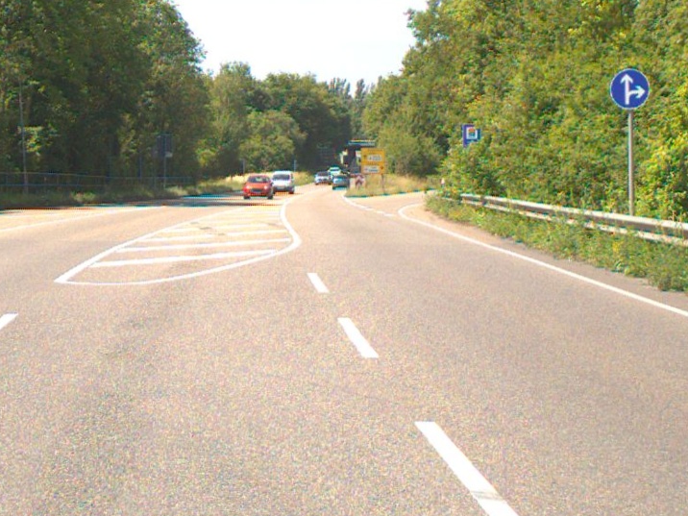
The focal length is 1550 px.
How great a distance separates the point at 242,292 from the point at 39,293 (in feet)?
7.57

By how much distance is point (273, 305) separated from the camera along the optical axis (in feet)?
53.3

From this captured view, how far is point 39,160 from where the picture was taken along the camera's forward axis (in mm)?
71406

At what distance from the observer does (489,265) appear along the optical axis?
75.4 feet

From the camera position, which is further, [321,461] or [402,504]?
[321,461]

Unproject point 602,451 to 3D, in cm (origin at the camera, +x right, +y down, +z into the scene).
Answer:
(136, 97, 846)

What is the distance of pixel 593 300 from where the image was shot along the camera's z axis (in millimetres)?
17340

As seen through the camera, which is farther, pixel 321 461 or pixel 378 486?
pixel 321 461

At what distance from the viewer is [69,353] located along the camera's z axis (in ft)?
39.2

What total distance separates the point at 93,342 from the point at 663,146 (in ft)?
47.1

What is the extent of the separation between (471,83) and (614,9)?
19.7m

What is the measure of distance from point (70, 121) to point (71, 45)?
3.69 metres

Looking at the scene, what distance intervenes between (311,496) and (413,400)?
120 inches

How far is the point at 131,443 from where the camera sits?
826 cm

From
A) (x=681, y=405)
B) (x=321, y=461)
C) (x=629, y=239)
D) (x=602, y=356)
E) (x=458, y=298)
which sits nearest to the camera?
(x=321, y=461)

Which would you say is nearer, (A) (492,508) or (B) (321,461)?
(A) (492,508)

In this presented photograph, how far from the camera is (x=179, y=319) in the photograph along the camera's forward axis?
14.7m

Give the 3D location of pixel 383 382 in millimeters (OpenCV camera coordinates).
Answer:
(266, 805, 10689)

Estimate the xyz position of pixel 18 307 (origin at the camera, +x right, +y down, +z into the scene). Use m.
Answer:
(-3.30, 0.49, 15.58)

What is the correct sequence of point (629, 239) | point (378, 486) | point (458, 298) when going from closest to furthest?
point (378, 486)
point (458, 298)
point (629, 239)

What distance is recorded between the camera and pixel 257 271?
69.8 ft

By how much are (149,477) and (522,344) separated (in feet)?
20.2

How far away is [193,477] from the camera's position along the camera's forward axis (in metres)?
7.49
